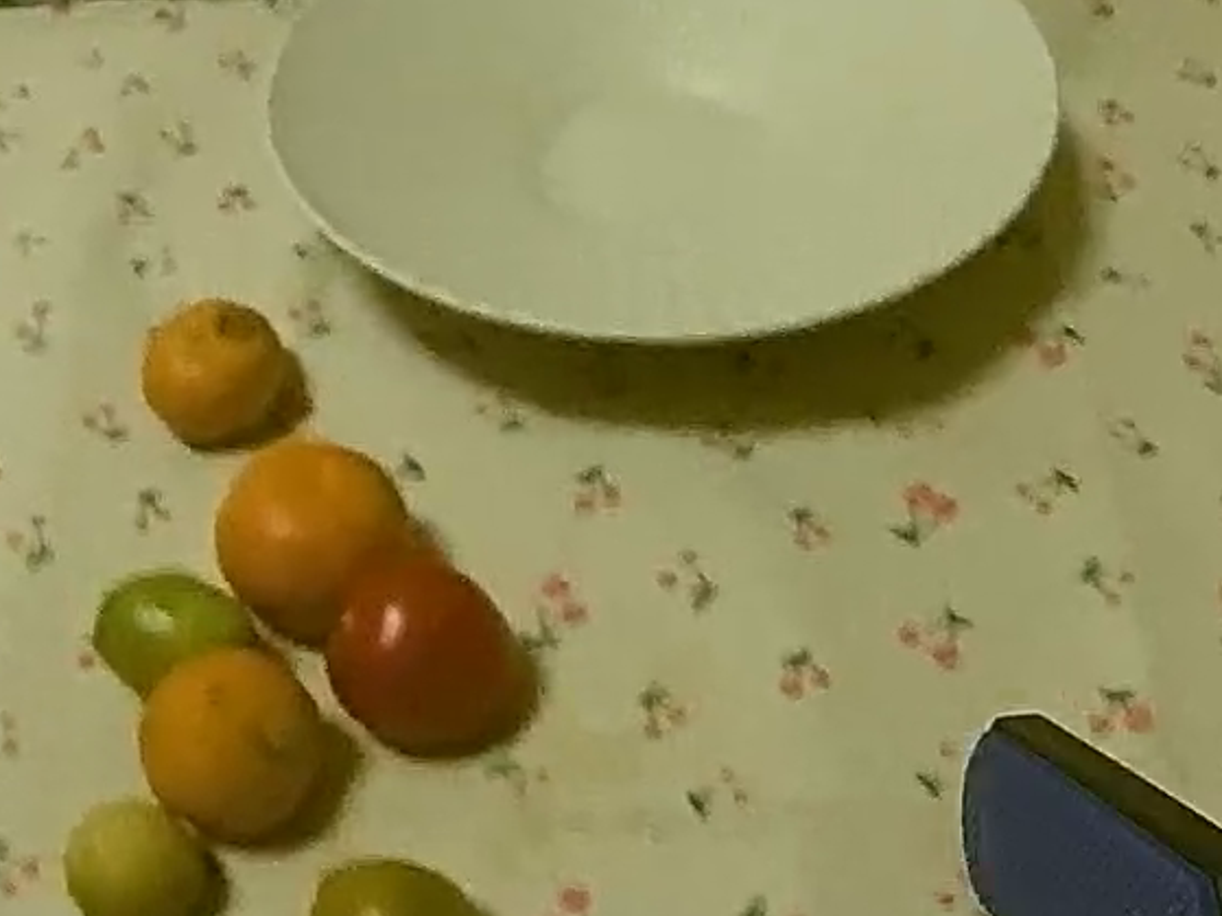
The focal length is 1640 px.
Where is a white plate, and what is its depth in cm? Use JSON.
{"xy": [611, 110], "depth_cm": 47.2}
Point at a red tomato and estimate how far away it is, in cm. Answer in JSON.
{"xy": [416, 652], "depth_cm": 31.7}
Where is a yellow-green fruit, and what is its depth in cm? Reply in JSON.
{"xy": [136, 871], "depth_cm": 29.3}
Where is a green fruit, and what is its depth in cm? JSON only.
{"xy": [149, 624], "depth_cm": 33.3}
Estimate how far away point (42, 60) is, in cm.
53.5
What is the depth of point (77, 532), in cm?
37.8
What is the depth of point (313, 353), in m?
0.416
